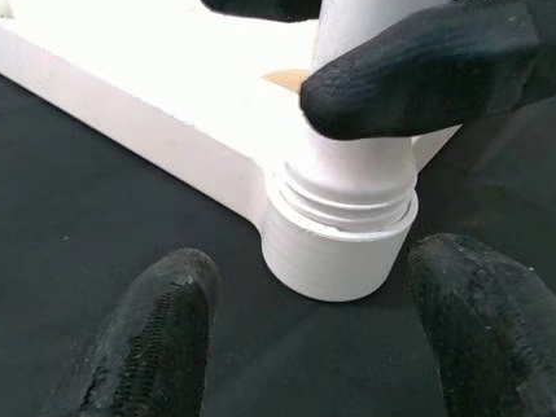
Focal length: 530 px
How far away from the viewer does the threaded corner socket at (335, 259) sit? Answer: 182mm
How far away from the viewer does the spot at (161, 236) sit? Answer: 213mm
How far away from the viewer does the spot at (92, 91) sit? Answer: 262mm
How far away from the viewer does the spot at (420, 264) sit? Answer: 93mm
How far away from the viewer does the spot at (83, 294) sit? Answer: 187mm
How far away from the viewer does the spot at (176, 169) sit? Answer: 245mm
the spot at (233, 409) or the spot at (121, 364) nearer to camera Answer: the spot at (121, 364)
